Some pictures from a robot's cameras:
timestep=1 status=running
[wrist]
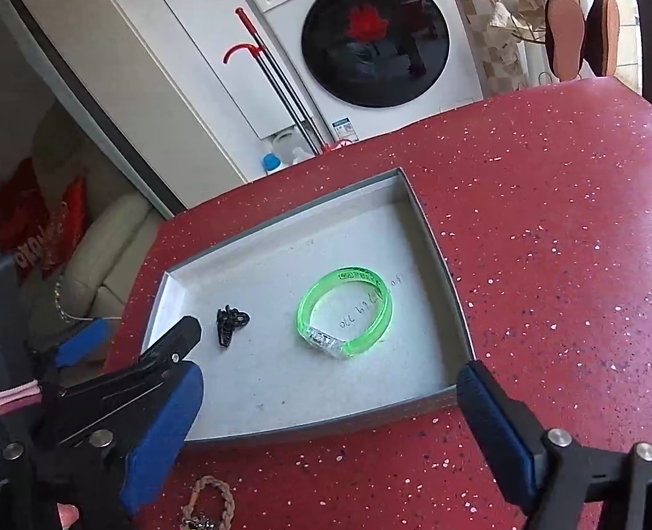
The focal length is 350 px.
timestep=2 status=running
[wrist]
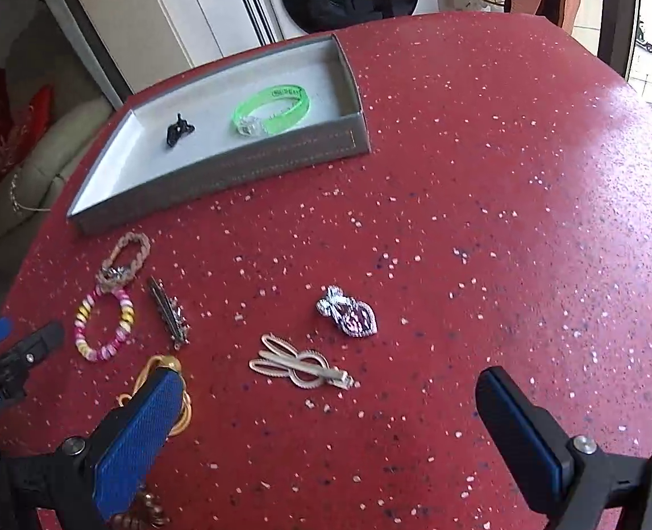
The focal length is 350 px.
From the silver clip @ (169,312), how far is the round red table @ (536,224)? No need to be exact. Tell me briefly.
Approximately 9 in.
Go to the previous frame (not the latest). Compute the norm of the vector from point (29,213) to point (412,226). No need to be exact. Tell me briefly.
Approximately 88 in.
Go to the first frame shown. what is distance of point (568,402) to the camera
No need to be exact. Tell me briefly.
Roughly 6 in.
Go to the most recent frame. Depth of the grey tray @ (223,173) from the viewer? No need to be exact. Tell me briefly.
I'd estimate 10 in.
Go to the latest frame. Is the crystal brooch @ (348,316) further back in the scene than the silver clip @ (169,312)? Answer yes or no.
no
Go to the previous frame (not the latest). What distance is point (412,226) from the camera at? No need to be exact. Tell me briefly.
About 12 in.
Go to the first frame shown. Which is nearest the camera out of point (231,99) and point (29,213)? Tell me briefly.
Should be point (231,99).
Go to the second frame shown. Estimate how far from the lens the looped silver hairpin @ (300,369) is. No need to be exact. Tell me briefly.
I'd estimate 7 in.
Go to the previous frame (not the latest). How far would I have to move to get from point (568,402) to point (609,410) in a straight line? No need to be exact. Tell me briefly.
Around 1 in, point to point.
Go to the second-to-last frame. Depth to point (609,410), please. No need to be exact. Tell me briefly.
6 in.
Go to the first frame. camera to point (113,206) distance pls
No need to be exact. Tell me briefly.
Estimated at 42 in.
